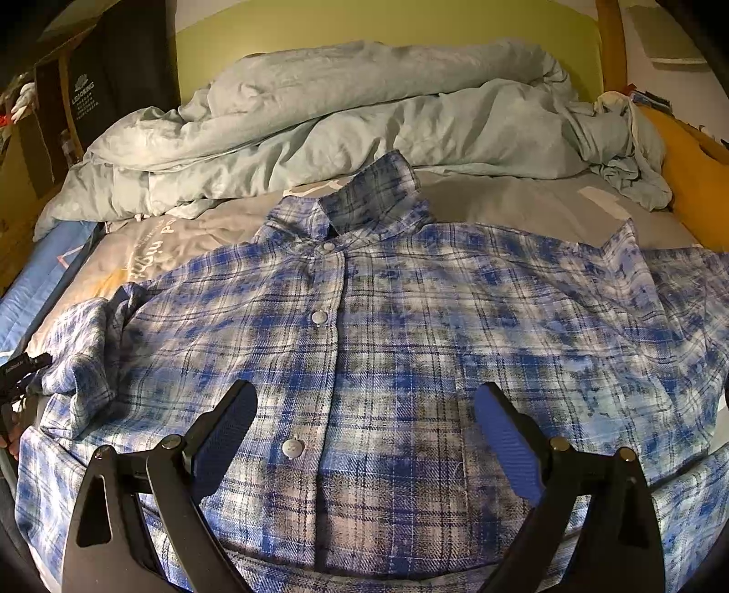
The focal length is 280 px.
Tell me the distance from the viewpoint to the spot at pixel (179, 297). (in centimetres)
About 28.3 cm.
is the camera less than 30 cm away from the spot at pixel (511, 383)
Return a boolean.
True
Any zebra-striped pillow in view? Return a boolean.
False
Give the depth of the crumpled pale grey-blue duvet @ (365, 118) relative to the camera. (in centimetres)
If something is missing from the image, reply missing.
About 38.4 cm.
